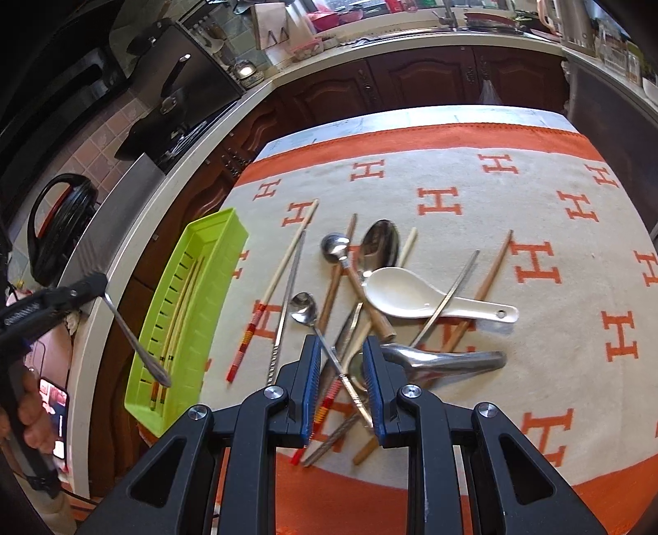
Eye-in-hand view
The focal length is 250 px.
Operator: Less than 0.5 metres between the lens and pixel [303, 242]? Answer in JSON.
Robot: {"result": true}
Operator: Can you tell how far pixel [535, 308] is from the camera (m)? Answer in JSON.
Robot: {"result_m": 0.160}
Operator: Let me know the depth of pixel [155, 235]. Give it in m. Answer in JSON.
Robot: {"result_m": 0.405}
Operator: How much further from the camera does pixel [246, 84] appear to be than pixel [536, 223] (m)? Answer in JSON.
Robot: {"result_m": 0.556}
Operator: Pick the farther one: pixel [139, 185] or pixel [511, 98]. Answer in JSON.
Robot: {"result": "pixel [511, 98]"}
